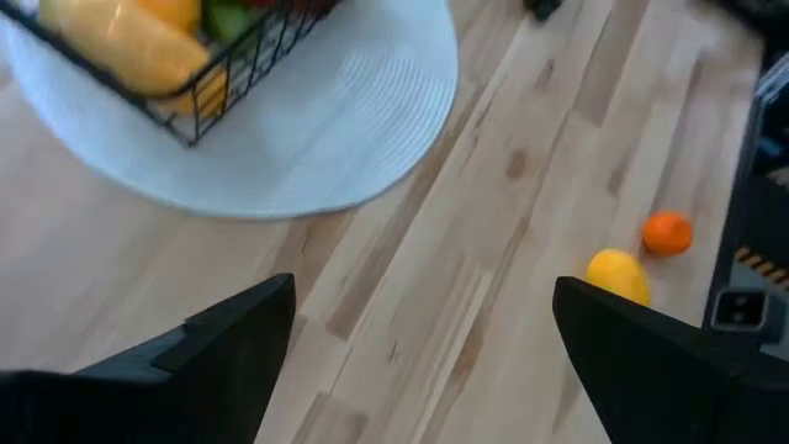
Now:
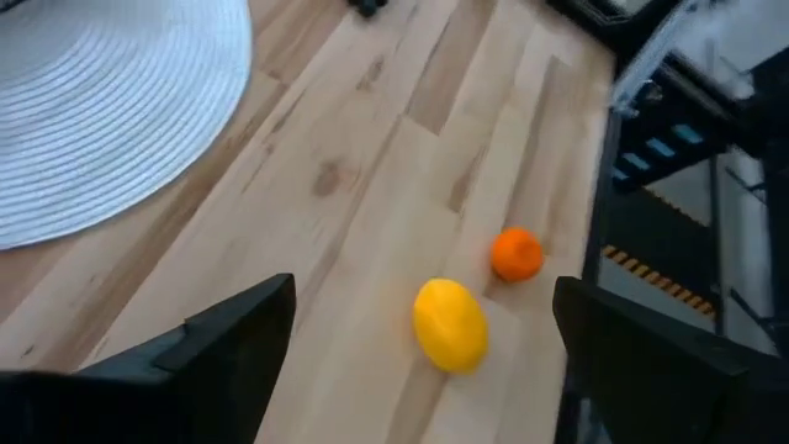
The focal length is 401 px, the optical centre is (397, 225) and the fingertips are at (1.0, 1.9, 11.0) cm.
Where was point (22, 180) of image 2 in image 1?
[324, 165]
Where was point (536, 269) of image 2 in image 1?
[687, 246]
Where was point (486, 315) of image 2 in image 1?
[647, 280]
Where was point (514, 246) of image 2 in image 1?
[664, 226]
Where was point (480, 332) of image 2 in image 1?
[647, 292]
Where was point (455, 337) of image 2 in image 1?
[627, 291]
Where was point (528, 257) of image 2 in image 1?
[678, 236]
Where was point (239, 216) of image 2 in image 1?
[458, 194]
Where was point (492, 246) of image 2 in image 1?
[645, 225]
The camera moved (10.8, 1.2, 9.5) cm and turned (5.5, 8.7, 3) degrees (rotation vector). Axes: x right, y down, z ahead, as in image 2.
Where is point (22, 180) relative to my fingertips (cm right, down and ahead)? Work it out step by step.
In image 1: (324, 165)
Lens distortion: small
Corrected for the turn = (324, 165) rotated by (-5.5, -8.7, -3) degrees = (258, 208)
Parallax in x = 258 − 22 = 236 px
Pixels from centre = 258 − 397 = -139 px
Depth = (focal length × move right − pixels from centre × move ahead) ÷ parallax = (401 × 10.8 − (-139) × 9.5) ÷ 236 = (4330.8 − (-1320.5)) ÷ 236 = 5651.3 ÷ 236 = 23.9 cm
Right of the camera ≈ -22.6 cm
Down from the camera ≈ -2.7 cm
From the fingertips = (right, down, depth) − fingertips = (-22.6, -2.7, 23.9) − (1.0, 1.9, 11.0) = (-23.6, -4.6, 12.9) cm
Between the fingers? no
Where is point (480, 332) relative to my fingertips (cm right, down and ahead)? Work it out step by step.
In image 1: (647, 292)
Lens distortion: small
Corrected for the turn = (647, 292) rotated by (-5.5, -8.7, -3) degrees = (577, 315)
Parallax in x = 577 − 480 = 97 px
Pixels from centre = 577 − 397 = 180 px
Depth = (focal length × move right − pixels from centre × move ahead) ÷ parallax = (401 × 10.8 − 180 × 9.5) ÷ 97 = (4330.8 − 1710) ÷ 97 = 2620.8 ÷ 97 = 27.0 cm
Right of the camera = (x − centre x) × depth ÷ focal length = (480 − 397) × 27.0 ÷ 401 = 5.6 cm
Down from the camera = (y − centre y) × depth ÷ focal length = (332 − 225) × 27.0 ÷ 401 = 7.2 cm
From the fingertips = (right, down, depth) − fingertips = (5.6, 7.2, 27.0) − (1.0, 1.9, 11.0) = (4.6, 5.3, 16.0) cm
Between the fingers? no
